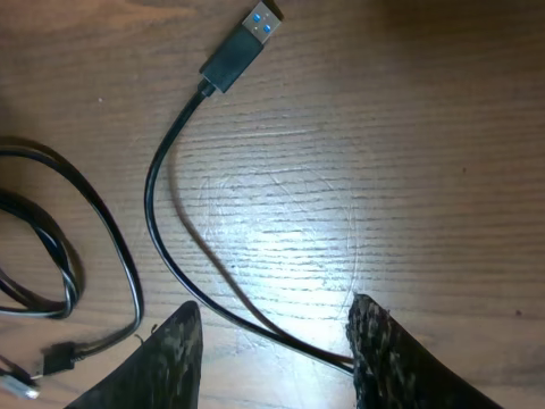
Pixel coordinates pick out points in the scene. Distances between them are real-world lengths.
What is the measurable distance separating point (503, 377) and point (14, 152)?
0.998 feet

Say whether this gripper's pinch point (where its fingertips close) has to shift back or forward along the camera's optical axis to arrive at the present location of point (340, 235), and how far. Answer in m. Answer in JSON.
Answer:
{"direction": "forward", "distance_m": 0.098}

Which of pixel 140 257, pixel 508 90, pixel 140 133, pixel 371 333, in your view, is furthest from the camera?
pixel 140 257

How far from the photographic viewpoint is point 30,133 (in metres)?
0.197

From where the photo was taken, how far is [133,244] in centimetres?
21.5

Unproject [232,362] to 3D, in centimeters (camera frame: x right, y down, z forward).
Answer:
(-2.6, 10.2, 23.7)

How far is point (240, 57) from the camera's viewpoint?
163 millimetres

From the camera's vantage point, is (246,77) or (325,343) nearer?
(246,77)

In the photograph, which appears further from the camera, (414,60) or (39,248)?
(39,248)

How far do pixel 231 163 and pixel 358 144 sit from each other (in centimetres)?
6.3

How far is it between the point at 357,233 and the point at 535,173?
0.084 metres

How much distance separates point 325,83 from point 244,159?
0.173 feet

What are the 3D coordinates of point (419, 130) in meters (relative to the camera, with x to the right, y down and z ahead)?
(0.066, -0.034, 0.167)

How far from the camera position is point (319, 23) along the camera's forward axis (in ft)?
0.514

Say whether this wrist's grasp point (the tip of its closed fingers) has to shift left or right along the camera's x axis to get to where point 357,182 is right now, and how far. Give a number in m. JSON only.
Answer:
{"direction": "right", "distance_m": 0.043}

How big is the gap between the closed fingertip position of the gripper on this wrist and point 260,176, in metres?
0.104

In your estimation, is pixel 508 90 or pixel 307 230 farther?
pixel 307 230

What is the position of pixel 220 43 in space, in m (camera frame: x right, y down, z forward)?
(-0.023, -0.073, 0.166)

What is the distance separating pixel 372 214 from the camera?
0.185 metres

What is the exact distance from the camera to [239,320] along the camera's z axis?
0.222 m

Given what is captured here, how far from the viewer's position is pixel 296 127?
6.88 inches

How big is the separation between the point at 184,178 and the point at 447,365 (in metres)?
0.183

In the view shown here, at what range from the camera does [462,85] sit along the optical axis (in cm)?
15.8

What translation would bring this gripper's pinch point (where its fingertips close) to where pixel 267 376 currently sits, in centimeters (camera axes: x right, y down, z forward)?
(-0.2, 7.6, 14.2)

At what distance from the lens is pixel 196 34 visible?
6.53 inches

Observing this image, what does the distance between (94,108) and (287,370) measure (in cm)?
19.0

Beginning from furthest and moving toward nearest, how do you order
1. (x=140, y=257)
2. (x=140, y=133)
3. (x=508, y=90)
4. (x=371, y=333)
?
(x=140, y=257), (x=140, y=133), (x=508, y=90), (x=371, y=333)
